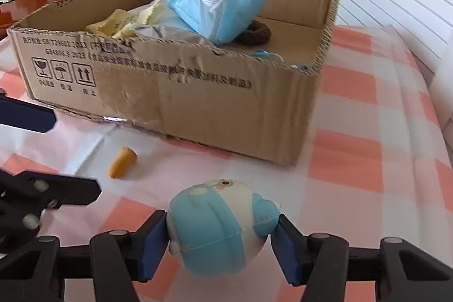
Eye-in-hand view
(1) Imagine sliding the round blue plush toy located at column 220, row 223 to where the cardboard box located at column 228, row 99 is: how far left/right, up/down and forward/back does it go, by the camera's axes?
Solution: 4 millimetres to the right, 59 millimetres up, 70 millimetres forward
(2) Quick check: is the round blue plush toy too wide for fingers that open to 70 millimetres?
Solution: No
